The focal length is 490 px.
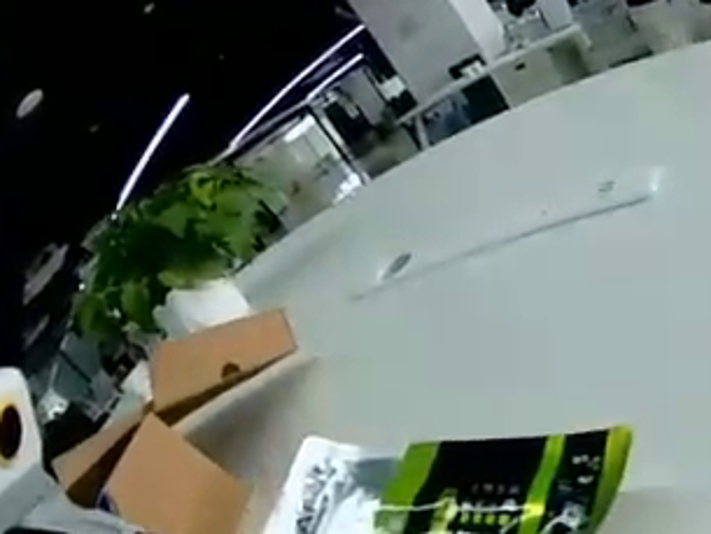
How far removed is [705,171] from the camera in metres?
0.266

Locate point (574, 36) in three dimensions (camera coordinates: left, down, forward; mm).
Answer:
(-1259, -1617, 2791)

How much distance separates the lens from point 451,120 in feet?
14.776

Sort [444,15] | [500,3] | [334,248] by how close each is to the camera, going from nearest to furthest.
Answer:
[334,248]
[444,15]
[500,3]

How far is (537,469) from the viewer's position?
0.416ft

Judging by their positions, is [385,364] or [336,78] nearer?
[385,364]

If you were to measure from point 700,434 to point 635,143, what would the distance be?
0.331m

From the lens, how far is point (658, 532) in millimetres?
107

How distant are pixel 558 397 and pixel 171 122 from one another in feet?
19.812

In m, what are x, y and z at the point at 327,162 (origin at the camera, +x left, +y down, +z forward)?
(0.413, -1.354, 6.283)

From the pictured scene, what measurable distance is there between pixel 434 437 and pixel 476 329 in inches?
3.17

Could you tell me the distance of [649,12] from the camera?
192.8 centimetres

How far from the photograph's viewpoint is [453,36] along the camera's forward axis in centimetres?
499.9

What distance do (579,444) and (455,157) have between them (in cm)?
70.7

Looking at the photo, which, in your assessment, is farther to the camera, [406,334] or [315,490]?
[406,334]

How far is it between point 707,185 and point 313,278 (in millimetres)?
538

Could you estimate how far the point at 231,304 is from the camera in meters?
0.824

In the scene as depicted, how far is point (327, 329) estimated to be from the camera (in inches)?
18.48

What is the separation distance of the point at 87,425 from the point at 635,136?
303.1cm

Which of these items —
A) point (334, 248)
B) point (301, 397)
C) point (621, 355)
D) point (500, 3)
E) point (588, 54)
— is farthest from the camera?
point (500, 3)

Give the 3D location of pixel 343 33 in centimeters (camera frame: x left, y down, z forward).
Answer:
(35.1, -292.9, 572.1)

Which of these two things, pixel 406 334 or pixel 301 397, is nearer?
pixel 406 334

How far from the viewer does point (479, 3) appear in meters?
5.136
